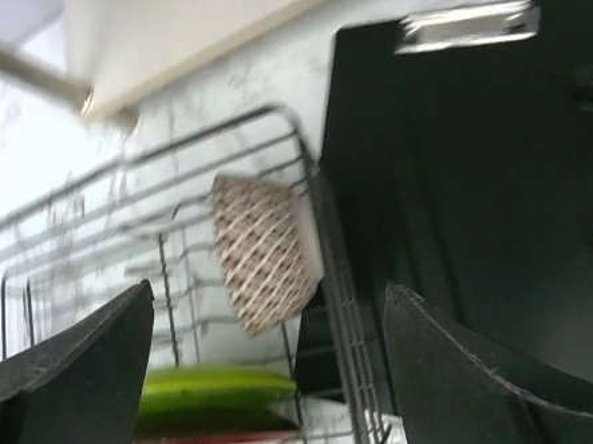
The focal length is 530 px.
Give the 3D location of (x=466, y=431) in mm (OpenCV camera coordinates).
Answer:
(28, 35, 88)

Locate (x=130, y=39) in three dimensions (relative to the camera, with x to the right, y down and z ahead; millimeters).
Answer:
(-156, -172, 484)

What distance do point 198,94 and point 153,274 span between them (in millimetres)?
184

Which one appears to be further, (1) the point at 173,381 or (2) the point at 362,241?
(2) the point at 362,241

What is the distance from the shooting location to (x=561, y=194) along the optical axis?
352 mm

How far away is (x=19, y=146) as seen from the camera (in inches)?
25.50

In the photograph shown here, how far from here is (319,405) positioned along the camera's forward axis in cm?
40.3

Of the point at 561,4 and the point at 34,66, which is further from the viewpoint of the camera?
the point at 34,66

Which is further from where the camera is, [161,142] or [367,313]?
[161,142]

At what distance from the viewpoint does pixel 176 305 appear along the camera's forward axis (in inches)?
19.12

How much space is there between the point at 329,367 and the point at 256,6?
0.957 ft

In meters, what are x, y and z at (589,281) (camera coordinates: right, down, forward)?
(0.185, 0.038, 0.336)

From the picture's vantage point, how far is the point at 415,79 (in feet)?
1.357

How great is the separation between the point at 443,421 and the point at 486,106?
329 millimetres

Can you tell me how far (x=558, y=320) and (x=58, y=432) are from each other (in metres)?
0.331

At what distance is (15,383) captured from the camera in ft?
0.262

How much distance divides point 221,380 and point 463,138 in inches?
9.49

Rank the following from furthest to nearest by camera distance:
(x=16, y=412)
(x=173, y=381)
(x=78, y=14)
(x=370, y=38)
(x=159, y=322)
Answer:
(x=78, y=14)
(x=159, y=322)
(x=370, y=38)
(x=173, y=381)
(x=16, y=412)

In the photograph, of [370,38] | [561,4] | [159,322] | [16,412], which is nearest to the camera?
[16,412]

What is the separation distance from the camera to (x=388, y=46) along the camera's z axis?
43.0cm

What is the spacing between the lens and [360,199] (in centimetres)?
41.7

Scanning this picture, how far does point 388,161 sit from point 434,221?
2.37 inches

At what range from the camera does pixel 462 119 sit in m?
0.391
